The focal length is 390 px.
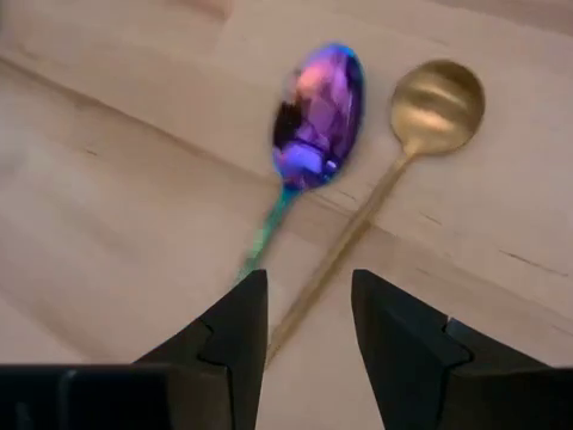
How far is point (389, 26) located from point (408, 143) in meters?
0.062

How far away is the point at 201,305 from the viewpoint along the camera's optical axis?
203 millimetres

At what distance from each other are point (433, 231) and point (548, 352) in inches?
2.53

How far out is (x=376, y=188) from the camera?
0.183 metres

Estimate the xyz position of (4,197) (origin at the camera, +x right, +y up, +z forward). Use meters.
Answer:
(-0.189, 0.012, 0.255)

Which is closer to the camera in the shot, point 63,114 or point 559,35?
point 559,35

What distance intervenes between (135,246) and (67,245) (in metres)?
0.050

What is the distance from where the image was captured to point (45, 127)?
0.824 ft

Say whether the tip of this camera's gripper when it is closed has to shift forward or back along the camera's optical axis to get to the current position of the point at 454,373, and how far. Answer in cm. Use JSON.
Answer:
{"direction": "back", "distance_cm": 5.0}

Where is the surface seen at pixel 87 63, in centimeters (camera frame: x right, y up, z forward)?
(-12.8, 9.7, 24.7)

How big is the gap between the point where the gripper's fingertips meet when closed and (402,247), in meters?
0.081

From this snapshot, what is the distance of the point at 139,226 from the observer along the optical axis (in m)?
0.220

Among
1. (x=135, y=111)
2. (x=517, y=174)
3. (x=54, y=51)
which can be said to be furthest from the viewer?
(x=54, y=51)

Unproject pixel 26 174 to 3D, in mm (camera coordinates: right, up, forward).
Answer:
(-171, 26, 251)

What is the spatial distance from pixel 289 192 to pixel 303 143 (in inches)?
1.11

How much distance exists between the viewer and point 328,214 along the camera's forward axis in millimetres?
189

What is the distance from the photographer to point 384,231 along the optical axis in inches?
7.08

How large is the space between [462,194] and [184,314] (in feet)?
0.489

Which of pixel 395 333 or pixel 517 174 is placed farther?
pixel 517 174

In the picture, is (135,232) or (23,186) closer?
(135,232)

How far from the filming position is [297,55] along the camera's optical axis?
20.4 cm

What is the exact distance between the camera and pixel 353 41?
0.641 feet

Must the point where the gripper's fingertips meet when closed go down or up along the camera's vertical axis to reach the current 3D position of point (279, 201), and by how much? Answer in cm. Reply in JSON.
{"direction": "up", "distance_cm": 2.6}

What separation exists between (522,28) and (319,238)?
13.0 cm

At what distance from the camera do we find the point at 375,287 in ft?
0.307

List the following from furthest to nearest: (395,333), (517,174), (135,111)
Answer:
1. (135,111)
2. (517,174)
3. (395,333)

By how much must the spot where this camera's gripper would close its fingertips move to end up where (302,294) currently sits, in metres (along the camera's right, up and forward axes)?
(-0.001, -0.019, 0.078)
